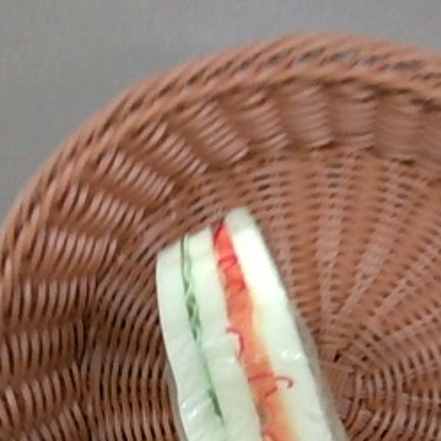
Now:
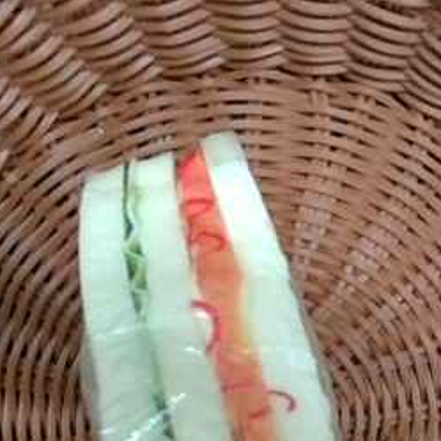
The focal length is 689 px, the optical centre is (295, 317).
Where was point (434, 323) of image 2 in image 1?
[427, 301]
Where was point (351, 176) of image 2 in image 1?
[348, 212]
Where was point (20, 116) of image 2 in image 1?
[122, 217]
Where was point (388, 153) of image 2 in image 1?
[371, 190]
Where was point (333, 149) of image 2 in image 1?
[332, 196]
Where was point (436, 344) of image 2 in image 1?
[431, 316]
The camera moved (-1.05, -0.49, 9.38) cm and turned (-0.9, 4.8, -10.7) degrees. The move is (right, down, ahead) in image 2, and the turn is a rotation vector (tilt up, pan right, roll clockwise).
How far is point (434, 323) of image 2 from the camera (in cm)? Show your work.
In image 1: (427, 301)
Lens distortion: small
Corrected for the turn = (427, 301) rotated by (0.9, -4.8, 10.7) degrees = (370, 310)
Parallax in x = 370 - 434 = -64 px
Pixels from centre = 370 - 295 = 75 px
Depth = (focal length * move right - pixels from centre * move ahead) / parallax = (689 * (-1.05) - 75 * 9.38) / (-64) = (-723.45 - 703.5) / (-64) = -1426.95 / (-64) = 22.3 cm
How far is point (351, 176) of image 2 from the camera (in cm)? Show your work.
In image 1: (348, 212)
Lens distortion: small
Corrected for the turn = (348, 212) rotated by (0.9, -4.8, 10.7) degrees = (310, 208)
Parallax in x = 310 - 351 = -41 px
Pixels from centre = 310 - 295 = 15 px
Depth = (focal length * move right - pixels from centre * move ahead) / parallax = (689 * (-1.05) - 15 * 9.38) / (-41) = (-723.45 - 140.7) / (-41) = -864.15 / (-41) = 21.1 cm
